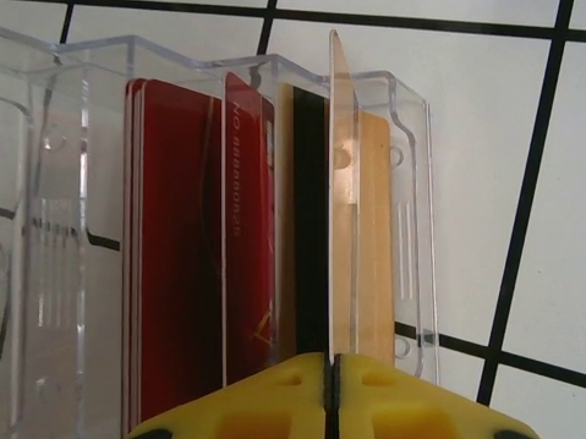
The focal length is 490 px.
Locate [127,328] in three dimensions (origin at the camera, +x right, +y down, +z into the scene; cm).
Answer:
(-3.3, 2.2, 9.9)

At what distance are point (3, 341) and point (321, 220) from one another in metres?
0.178

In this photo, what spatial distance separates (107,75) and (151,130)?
0.123m

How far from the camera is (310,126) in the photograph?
0.121 m

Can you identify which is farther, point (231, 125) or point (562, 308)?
point (562, 308)

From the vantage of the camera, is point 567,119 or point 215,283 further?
point 567,119

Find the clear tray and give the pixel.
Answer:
(48, 212)

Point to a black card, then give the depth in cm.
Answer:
(308, 224), 11.9 cm

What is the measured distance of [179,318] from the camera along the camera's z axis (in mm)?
104

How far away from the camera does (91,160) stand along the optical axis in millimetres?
208

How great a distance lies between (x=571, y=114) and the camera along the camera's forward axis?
0.137 metres

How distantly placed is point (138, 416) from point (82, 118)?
0.153 meters

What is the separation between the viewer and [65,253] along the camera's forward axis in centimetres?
21.1

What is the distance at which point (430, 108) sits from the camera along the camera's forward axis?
0.154 meters

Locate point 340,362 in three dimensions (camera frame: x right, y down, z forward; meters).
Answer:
(0.008, 0.025, 0.085)

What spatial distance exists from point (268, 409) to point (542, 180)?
0.111 meters

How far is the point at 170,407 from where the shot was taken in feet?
0.336

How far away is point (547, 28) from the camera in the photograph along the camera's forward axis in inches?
5.52

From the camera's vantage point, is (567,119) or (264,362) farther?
(567,119)
